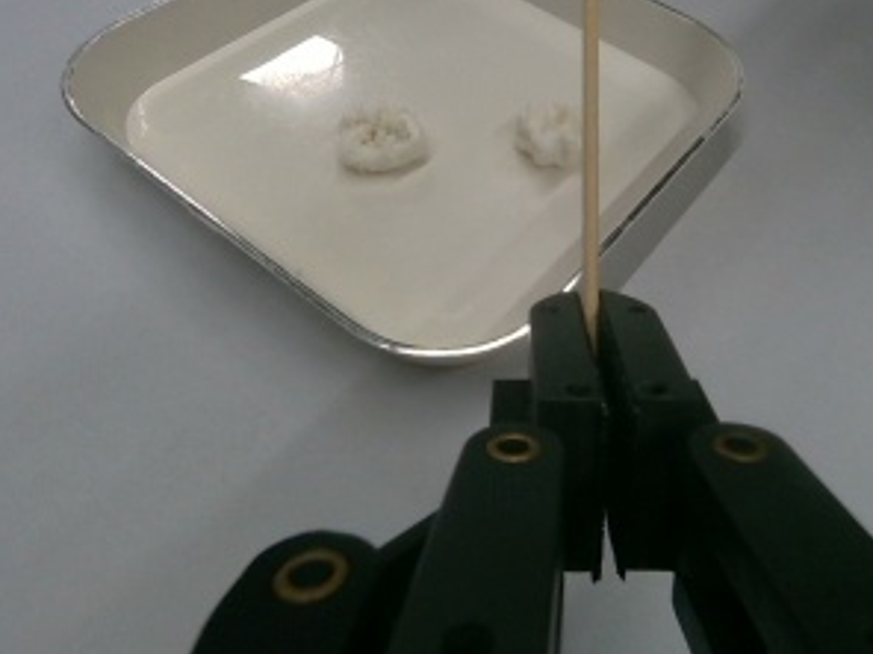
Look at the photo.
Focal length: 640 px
Operator: Width of the white puff at (381,139) greater than 0.04 m? True or false?
Robot: false
Operator: What distance separates the white puff at (381,139) from the camera?
Robot: 0.172 m
Operator: The tray — depth?
Robot: 0.193 m
